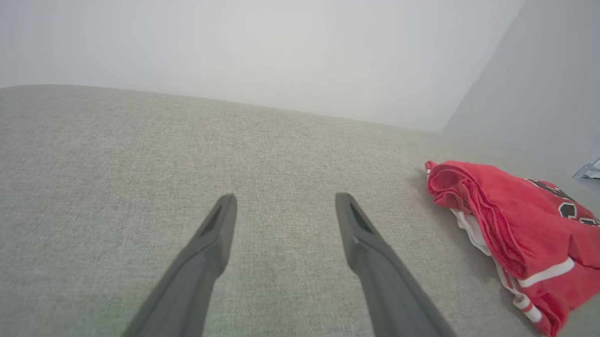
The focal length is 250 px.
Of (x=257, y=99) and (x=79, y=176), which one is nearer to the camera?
(x=79, y=176)

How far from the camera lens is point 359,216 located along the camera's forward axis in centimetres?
9.0

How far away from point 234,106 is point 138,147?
0.172 metres

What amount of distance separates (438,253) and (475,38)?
2.052 feet

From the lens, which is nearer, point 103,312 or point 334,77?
point 103,312

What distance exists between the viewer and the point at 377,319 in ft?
0.219

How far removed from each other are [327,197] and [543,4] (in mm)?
733

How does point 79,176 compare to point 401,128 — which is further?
point 401,128

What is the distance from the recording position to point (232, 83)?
0.564 metres

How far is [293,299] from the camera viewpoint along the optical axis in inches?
6.58

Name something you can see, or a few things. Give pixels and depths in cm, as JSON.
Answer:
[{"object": "garment", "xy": [520, 228], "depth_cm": 21.5}]

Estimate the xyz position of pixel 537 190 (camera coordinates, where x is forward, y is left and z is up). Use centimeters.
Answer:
(27.1, -25.9, -2.4)

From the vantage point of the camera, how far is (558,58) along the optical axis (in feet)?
1.798

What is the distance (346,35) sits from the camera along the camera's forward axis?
1.781 feet

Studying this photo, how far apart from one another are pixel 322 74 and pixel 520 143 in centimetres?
53.7

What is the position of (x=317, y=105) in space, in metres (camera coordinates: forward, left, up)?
(0.642, -0.046, 0.164)

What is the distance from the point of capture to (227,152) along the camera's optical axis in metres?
0.266

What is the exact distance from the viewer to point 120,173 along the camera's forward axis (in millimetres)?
212
